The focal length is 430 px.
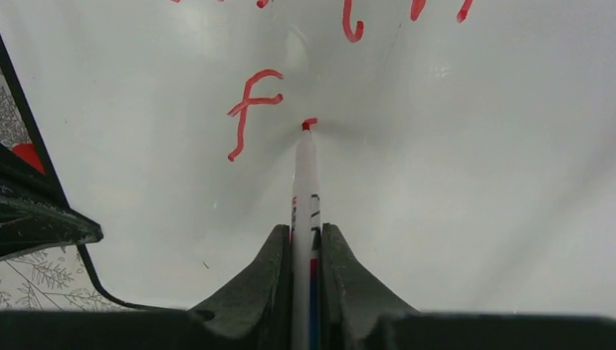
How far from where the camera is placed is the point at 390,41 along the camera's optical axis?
0.16 meters

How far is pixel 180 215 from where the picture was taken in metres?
0.23

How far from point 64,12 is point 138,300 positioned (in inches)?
7.71

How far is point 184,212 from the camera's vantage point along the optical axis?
231 millimetres

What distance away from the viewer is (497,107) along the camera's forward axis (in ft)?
0.56

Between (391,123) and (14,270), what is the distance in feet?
1.01

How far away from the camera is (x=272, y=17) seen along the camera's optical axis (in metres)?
0.16

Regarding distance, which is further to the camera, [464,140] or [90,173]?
[90,173]

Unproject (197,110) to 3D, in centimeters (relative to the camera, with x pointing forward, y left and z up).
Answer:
(18.7, 4.8, 2.8)

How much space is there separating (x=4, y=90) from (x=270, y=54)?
0.921 feet

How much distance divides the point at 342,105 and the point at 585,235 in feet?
0.46

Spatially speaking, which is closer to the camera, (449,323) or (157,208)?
(449,323)

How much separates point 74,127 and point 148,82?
0.05 meters

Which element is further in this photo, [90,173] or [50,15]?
[90,173]

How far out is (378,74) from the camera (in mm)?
167

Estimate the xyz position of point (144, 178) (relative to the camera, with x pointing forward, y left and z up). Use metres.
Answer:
(0.217, 0.083, -0.002)

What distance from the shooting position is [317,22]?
156 mm

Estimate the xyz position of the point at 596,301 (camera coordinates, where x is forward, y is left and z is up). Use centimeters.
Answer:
(24.3, -16.5, -7.3)

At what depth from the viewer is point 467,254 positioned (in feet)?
0.75

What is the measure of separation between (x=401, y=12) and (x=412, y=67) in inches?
0.84

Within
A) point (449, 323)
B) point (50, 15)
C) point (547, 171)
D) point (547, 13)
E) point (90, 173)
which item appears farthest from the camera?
point (90, 173)

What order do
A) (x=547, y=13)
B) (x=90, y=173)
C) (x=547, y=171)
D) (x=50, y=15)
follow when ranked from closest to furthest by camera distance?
(x=547, y=13)
(x=50, y=15)
(x=547, y=171)
(x=90, y=173)

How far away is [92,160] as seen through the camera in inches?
8.39
